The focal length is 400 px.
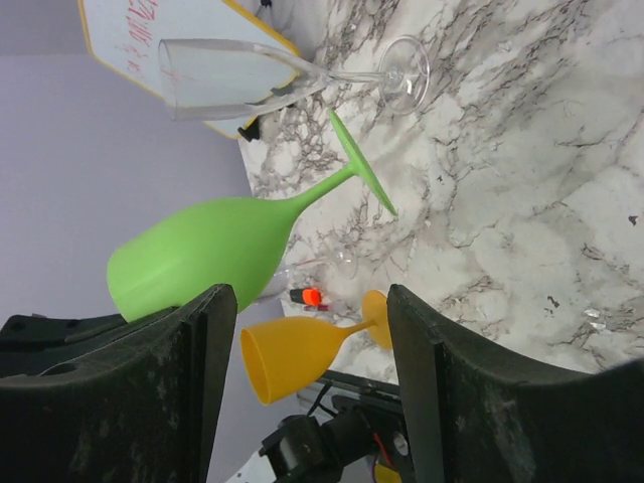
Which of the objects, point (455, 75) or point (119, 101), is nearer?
point (455, 75)

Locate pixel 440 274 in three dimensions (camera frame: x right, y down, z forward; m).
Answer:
(0.111, 0.029, 0.379)

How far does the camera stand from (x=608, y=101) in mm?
225

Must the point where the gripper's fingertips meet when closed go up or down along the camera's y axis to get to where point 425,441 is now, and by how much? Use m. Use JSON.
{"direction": "down", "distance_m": 0.028}

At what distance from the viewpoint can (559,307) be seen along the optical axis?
278mm

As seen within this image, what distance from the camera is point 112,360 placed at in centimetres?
7.9

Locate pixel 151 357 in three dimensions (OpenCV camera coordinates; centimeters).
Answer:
(-3.6, 2.4, 8.1)

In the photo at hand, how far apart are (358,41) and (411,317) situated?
0.38 metres

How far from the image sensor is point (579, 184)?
24.9 centimetres

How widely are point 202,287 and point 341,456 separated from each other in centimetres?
39.9

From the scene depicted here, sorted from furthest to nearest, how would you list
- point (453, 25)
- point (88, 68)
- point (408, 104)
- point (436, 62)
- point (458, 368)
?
point (88, 68)
point (408, 104)
point (436, 62)
point (453, 25)
point (458, 368)

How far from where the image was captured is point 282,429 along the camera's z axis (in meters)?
0.51

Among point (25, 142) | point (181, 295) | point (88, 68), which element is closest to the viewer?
point (181, 295)

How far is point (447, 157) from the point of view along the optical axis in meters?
0.34

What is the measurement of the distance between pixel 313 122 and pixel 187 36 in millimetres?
197

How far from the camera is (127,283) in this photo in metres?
0.23

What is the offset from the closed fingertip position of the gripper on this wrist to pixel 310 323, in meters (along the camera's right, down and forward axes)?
(-0.010, 0.066, 0.279)

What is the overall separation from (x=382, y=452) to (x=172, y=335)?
53.2 cm

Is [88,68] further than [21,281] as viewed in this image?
Yes

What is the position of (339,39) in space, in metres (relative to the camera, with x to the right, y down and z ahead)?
(0.016, -0.229, 0.439)

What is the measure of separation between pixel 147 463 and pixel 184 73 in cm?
23.9

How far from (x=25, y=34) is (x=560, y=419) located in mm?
944

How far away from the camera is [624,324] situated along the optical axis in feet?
0.80

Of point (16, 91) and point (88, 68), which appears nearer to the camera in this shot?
point (16, 91)

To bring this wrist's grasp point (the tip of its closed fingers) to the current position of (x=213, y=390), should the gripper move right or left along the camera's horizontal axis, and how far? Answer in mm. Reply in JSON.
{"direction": "left", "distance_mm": 28}

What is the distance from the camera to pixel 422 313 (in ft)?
0.36

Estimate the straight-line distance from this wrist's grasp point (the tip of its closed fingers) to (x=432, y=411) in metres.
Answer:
0.07
